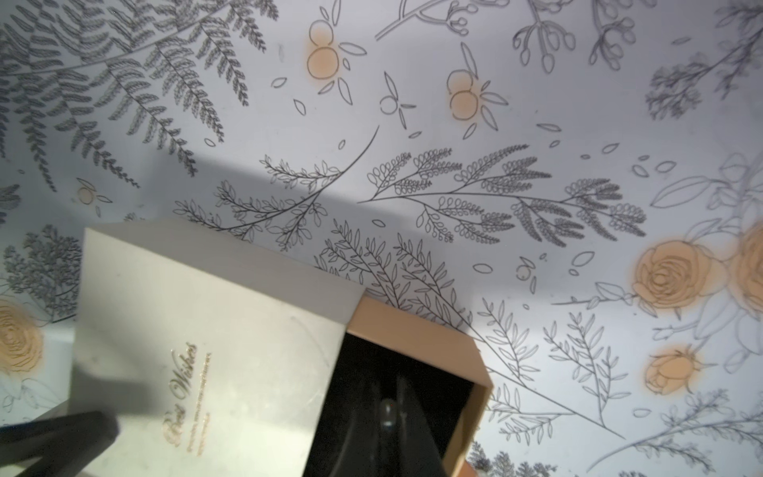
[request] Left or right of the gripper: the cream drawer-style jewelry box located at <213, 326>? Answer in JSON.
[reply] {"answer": "left"}
